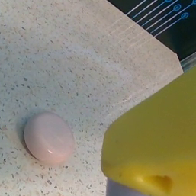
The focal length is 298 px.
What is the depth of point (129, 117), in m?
0.069
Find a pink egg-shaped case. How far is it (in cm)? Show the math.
Position in the image: (49, 138)
Edges: (43, 112), (53, 165)
Apparent size = sqrt((53 - 43)^2 + (165 - 112)^2) = 54 px
Actual size: about 4.8 cm
Depth = focal length * actual size / apparent size = 298 * 4.8 / 54 = 26.5 cm
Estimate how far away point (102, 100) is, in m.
0.394
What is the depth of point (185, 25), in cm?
69.9
